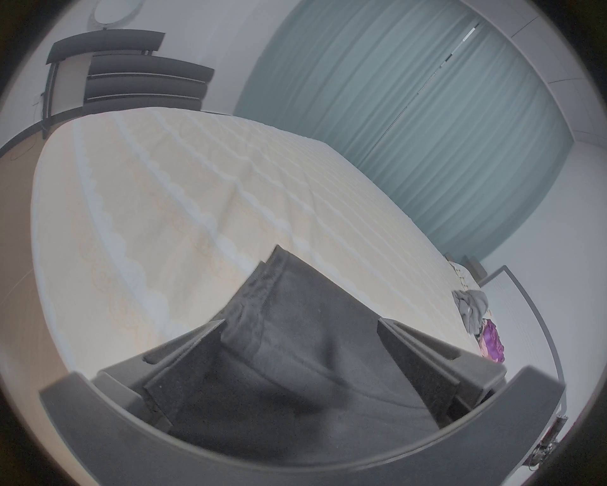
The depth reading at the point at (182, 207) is 135 mm.
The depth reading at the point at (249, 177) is 229 mm.
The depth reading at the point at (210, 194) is 165 mm.
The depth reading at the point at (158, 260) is 96 mm.
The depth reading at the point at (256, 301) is 121 mm.
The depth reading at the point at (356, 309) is 175 mm.
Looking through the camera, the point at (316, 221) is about 252 mm away.
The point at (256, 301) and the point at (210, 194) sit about 128 mm from each other.
